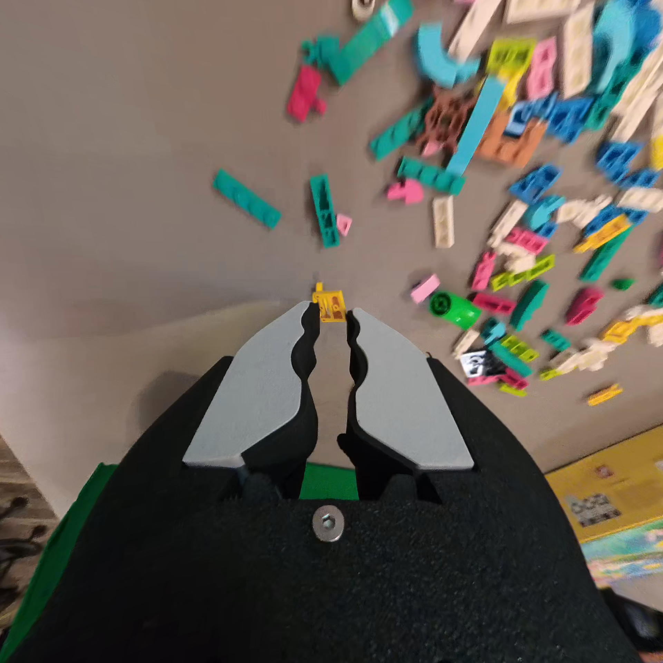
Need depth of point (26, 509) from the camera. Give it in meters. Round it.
1.65 m
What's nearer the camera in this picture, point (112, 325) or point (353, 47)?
point (353, 47)
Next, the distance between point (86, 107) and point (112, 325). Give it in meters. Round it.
0.11 m
